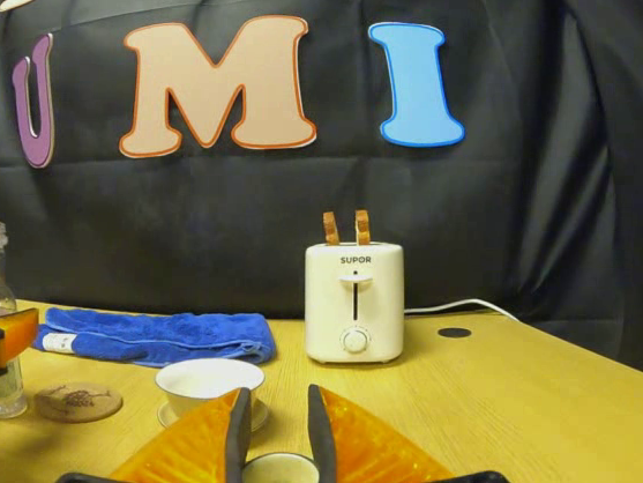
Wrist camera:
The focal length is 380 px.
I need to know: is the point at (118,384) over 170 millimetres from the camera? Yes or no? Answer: Yes
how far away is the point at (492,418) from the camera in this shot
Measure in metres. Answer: 0.279 metres
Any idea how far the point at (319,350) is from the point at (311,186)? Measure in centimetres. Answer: 34.8 centimetres
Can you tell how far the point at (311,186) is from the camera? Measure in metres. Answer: 0.675 metres
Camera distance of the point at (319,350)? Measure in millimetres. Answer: 467 millimetres
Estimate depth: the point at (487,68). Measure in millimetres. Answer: 657 millimetres
